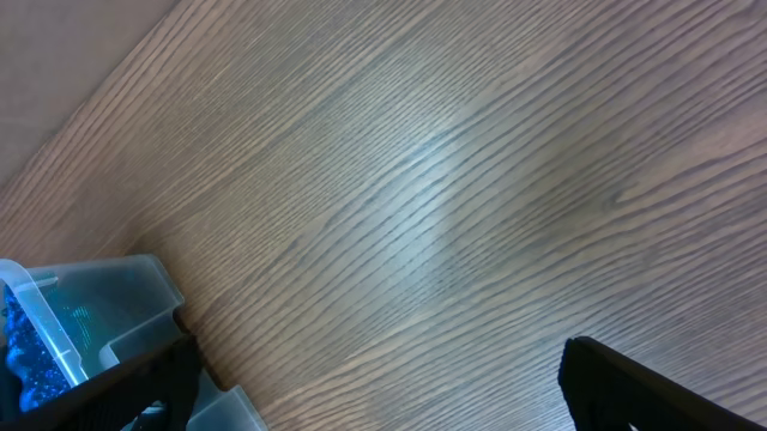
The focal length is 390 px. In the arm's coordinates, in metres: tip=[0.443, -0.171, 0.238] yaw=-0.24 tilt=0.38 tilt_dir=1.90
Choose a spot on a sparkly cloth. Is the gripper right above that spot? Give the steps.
Sparkly cloth: pixel (30, 363)
Spot straight below the gripper: (443, 223)
Error right in the image ≈ -0.312 m
Error up in the image ≈ -0.106 m
Image right, in the arm's axes = (cos(yaw), sin(yaw)) = (cos(-0.24), sin(-0.24)) = (0.971, -0.238)
Image up, in the arm's axes = (-sin(yaw), cos(yaw)) = (0.238, 0.971)
Move = error right × image right + error up × image up = -0.312 × (0.971, -0.238) + (-0.106) × (0.238, 0.971) = (-0.328, -0.029) m
Target = tip + move = (0.443, -0.171) + (-0.328, -0.029) = (0.115, -0.200) m
Length of the move = √((-0.328)² + (-0.029)²) = 0.329 m
Lined up (within 0.02 m)? 0.329 ≥ 0.02, so no
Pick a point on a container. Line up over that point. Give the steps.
Container: pixel (100, 304)
Spot straight below the gripper: (443, 223)
Error right in the image ≈ -0.285 m
Error up in the image ≈ -0.069 m
Image right, in the arm's axes = (cos(yaw), sin(yaw)) = (cos(-0.24), sin(-0.24)) = (0.971, -0.238)
Image up, in the arm's axes = (-sin(yaw), cos(yaw)) = (0.238, 0.971)
Move = error right × image right + error up × image up = -0.285 × (0.971, -0.238) + (-0.069) × (0.238, 0.971) = (-0.293, 0.001) m
Target = tip + move = (0.443, -0.171) + (-0.293, 0.001) = (0.150, -0.170) m
Length of the move = √((-0.293)² + 0.001²) = 0.293 m
Lined up already (within 0.02 m)? 0.293 ≥ 0.02, so no
